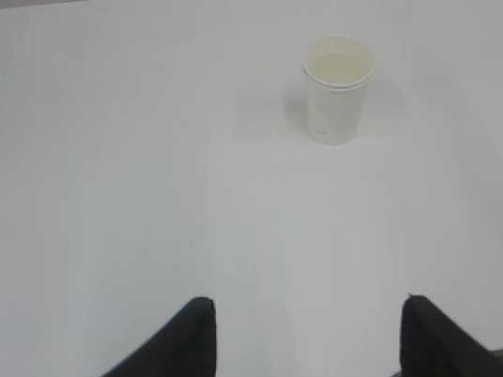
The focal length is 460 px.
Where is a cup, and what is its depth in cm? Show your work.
Position in the image: (339, 63)
Edge pixels: (318, 140), (344, 36)
Apparent span = √((344 − 318)² + (140 − 36)²) = 107 px
Real span ≈ 10.1 cm
Distance from the camera = focal length × real span / apparent span = 460 × 10.1 / 107 = 43.4 cm
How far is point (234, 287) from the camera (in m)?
0.38
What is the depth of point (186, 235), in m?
0.41
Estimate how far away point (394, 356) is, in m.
0.34
